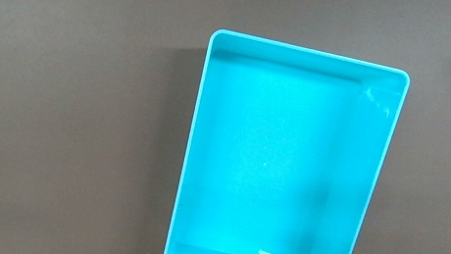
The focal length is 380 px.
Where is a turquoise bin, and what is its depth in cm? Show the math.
Position in the image: (291, 133)
Edges: (186, 152), (372, 192)
Span in pixels = sqrt((372 - 186)^2 + (192 - 152)^2) = 190 px
Real span: about 25.5 cm
Distance = focal length * real span / span in pixels = 380 * 25.5 / 190 = 51.0 cm
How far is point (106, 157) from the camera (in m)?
0.56
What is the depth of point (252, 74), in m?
0.53
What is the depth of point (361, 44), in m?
0.52
